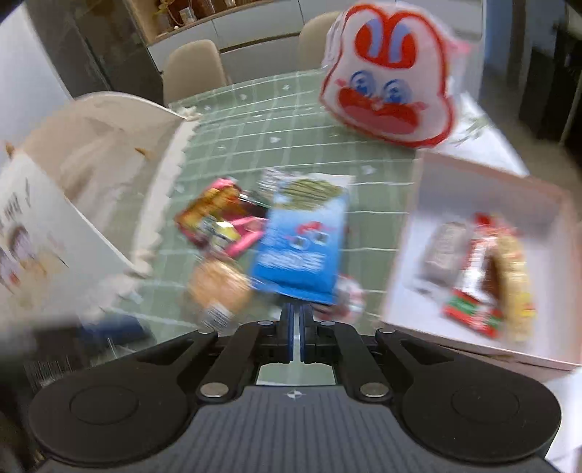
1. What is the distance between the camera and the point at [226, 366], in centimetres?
6.5 cm.
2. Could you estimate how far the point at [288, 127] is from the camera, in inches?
17.7 in.
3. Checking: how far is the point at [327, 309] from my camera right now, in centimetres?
25.1 cm.
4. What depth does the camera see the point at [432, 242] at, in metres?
0.275 m.
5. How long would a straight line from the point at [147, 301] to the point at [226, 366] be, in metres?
0.301 m.
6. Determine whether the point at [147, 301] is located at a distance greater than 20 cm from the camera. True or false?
True.
